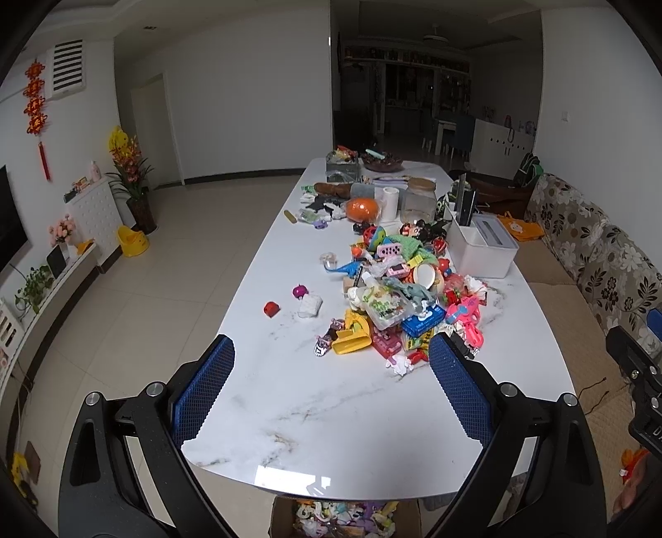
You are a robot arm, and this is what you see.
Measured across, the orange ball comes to 110 millimetres.
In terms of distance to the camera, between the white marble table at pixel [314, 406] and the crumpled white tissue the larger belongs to the crumpled white tissue.
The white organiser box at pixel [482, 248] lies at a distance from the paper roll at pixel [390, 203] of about 349 millimetres.
